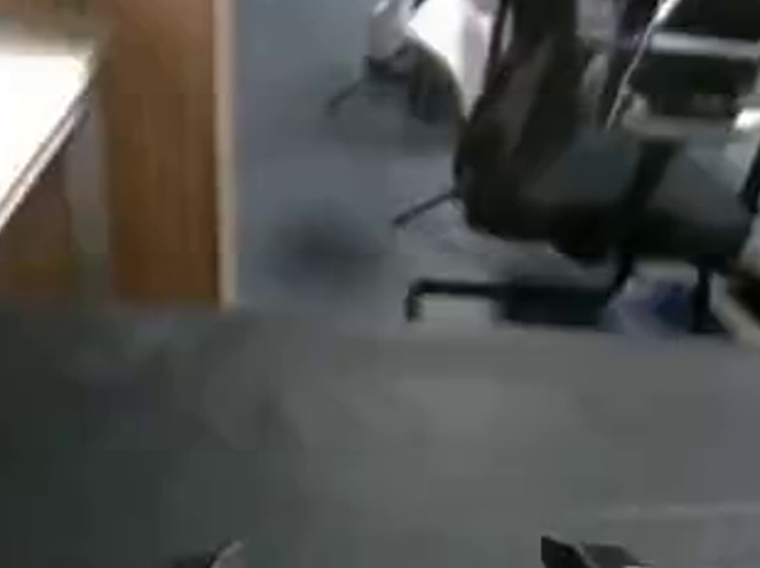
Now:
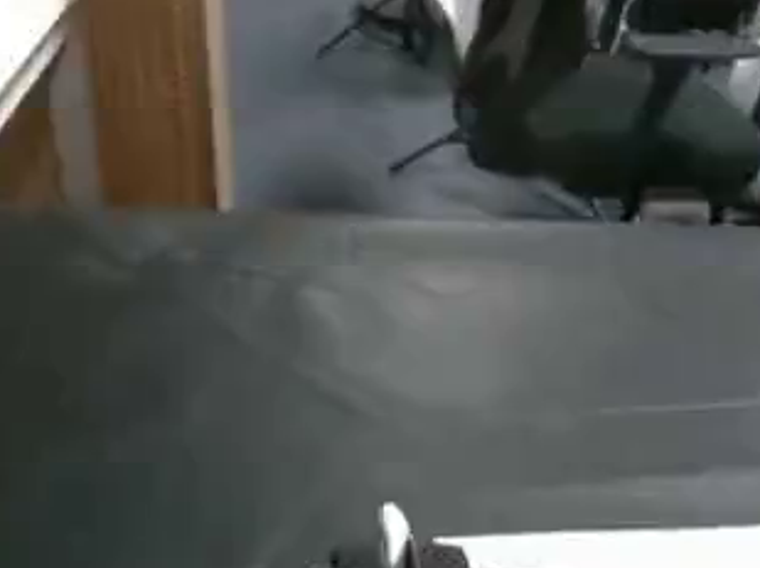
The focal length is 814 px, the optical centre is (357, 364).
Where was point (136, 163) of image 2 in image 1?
[145, 224]
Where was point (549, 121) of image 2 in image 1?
[543, 191]
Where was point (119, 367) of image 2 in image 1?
[125, 463]
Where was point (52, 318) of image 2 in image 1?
[67, 412]
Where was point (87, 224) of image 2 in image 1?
[101, 318]
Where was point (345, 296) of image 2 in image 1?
[331, 398]
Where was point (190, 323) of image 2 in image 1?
[191, 421]
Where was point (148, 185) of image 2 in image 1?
[156, 245]
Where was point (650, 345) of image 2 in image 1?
[603, 456]
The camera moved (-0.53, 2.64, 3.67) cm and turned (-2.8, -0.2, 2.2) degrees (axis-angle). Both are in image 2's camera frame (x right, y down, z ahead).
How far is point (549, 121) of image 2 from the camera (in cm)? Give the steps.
Match in image 1: (543, 191)
Lens distortion: small
Corrected for the turn = (543, 191) rotated by (2.8, 0.2, -2.2) degrees = (541, 142)
Parallax in y = 142 - 121 = 21 px
Pixels from centre = 142 - 364 = -222 px
Depth = (focal length * move down - pixels from centre * move ahead) / parallax = (814 * 2.64 - (-222) * 3.67) / 21 = (2148.96 - (-814.74)) / 21 = 2963.7 / 21 = 141.1 cm
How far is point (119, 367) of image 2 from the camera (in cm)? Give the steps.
Match in image 1: (125, 463)
Lens distortion: small
Corrected for the turn = (125, 463) rotated by (2.8, 0.2, -2.2) degrees = (132, 431)
Parallax in y = 431 - 367 = 64 px
Pixels from centre = 431 - 364 = 67 px
Depth = (focal length * move down - pixels from centre * move ahead) / parallax = (814 * 2.64 - 67 * 3.67) / 64 = (2148.96 - 245.89) / 64 = 1903.07 / 64 = 29.7 cm
